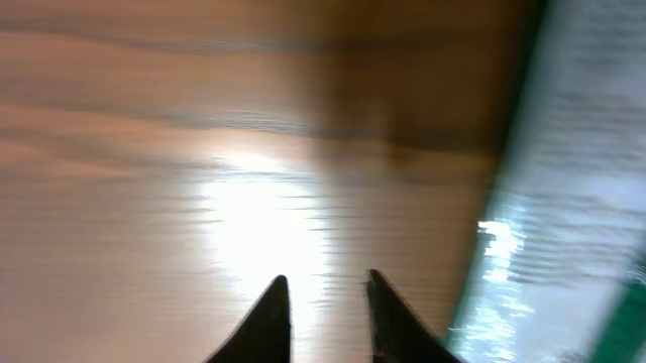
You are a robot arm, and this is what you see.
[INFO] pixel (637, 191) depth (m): 0.123
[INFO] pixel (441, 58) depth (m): 0.108
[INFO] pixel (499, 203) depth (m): 0.127
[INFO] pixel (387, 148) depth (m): 0.121
